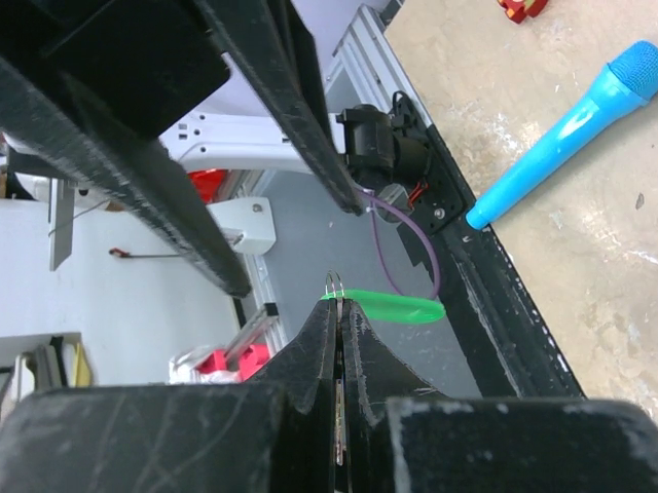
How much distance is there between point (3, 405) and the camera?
214.1cm

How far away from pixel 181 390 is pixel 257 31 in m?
0.104

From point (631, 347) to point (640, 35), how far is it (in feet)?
0.935

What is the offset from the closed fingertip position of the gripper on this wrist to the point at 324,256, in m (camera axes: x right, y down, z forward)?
(-0.011, -0.011, 0.644)

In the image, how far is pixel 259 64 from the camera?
0.117 meters

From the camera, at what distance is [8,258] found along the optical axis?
2450 millimetres

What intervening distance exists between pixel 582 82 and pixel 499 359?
12.04 inches

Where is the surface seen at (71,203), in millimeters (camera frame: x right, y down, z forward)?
(-673, -111, 1185)

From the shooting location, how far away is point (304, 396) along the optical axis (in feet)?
0.231

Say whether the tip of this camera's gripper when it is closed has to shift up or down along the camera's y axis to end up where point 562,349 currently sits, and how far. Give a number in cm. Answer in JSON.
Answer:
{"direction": "down", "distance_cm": 7.8}

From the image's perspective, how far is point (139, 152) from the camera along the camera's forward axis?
137 millimetres

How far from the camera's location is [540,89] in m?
0.474

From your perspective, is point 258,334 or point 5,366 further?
point 5,366

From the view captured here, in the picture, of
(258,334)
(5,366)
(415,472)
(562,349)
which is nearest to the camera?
(415,472)

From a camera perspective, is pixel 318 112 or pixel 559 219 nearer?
pixel 318 112

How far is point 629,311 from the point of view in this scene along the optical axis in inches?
15.61

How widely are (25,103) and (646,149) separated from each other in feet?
1.497

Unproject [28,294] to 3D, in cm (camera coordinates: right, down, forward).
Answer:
(-159.1, 25.4, 239.5)

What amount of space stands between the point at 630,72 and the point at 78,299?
274.0cm

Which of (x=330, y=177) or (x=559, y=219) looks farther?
(x=559, y=219)

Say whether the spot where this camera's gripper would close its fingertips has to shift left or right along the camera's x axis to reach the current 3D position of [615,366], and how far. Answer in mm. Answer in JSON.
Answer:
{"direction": "right", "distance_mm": 266}

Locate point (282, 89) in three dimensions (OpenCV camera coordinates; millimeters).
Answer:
(-12, -42, 119)

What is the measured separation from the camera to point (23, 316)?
2.324m

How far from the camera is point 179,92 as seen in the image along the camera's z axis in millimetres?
160

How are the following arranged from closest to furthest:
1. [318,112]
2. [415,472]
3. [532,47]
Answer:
[415,472] → [318,112] → [532,47]

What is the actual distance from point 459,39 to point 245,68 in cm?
53.4

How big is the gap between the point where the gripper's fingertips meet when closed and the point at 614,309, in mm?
373
